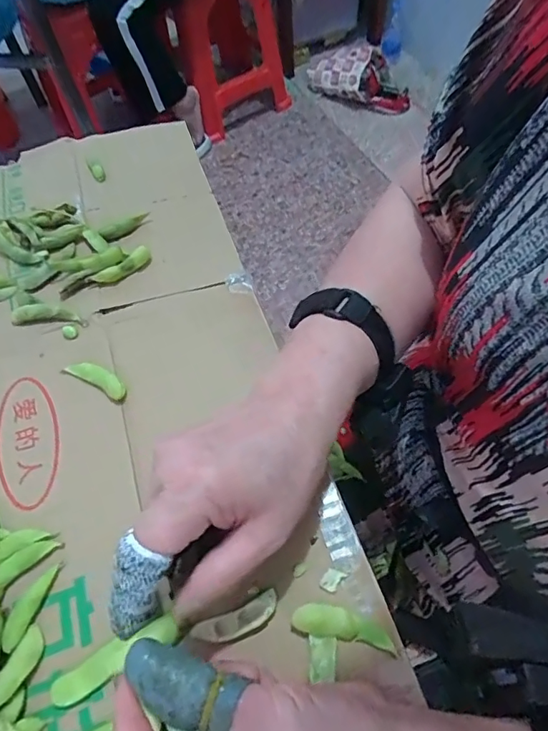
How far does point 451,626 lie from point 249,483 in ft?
1.022

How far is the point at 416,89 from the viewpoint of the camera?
5.295 ft

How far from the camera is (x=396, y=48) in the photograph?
5.502 ft

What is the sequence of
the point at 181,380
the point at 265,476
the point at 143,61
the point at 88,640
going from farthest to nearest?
the point at 143,61
the point at 181,380
the point at 88,640
the point at 265,476

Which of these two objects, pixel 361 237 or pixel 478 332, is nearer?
pixel 478 332

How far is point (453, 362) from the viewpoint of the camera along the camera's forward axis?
0.313 m

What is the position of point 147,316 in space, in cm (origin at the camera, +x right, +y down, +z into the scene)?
(-9.8, -3.8, 37.5)

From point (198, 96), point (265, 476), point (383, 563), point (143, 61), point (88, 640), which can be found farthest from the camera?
point (198, 96)

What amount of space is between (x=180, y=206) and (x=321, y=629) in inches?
14.25

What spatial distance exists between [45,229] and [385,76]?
1.534 m

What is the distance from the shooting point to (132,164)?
460mm

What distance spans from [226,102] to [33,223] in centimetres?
139.8

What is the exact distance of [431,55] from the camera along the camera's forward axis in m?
1.607

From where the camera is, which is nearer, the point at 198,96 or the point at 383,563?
the point at 383,563

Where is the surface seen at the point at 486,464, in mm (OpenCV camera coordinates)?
(134, 63, 307)

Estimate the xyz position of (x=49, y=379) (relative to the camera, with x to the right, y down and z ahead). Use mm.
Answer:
(-161, 10, 348)

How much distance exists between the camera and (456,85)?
27.1cm

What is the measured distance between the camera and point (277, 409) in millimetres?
260

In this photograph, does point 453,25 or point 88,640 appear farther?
point 453,25

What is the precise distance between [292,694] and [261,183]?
4.780ft

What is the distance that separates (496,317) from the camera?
25.4 cm

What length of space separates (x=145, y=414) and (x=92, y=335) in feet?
0.264

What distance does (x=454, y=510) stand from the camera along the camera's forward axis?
368 millimetres
